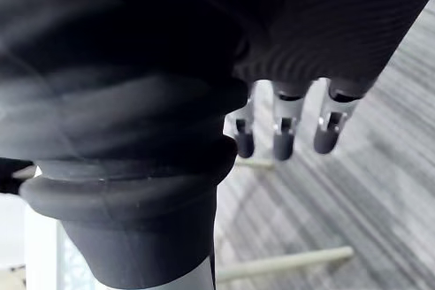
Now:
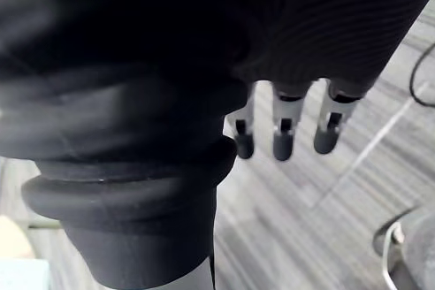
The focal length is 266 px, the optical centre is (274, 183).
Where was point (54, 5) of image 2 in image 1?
on the gripper
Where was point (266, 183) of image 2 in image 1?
[384, 101]
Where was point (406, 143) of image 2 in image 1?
out of view
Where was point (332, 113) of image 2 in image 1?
on the gripper
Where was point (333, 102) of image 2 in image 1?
on the gripper
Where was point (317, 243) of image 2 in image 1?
out of view
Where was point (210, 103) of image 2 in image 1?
on the gripper
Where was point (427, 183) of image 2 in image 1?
out of view
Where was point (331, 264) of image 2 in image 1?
out of view
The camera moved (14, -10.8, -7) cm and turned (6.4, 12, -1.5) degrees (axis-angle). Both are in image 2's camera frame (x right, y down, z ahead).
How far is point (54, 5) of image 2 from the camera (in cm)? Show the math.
Same point in image 1: it moves with the camera, so can't triangulate
Estimated depth ≈ 3.2 cm
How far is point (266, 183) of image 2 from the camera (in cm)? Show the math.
Same point in image 1: (384, 101)
Lens distortion: small
Without the rotation = (384, 101) rotated by (-6.4, -12, 1.5) degrees = (323, 138)
Disparity in x = 323 − 266 = 57 px
Pixels from centre = 323 − 274 = 49 px
Depth = (focal length × move right − pixels from centre × move ahead) / disparity = (266 × 14 − 49 × (-7)) / 57 = (3724 − (-343)) / 57 = 4067 / 57 = 71.4 cm
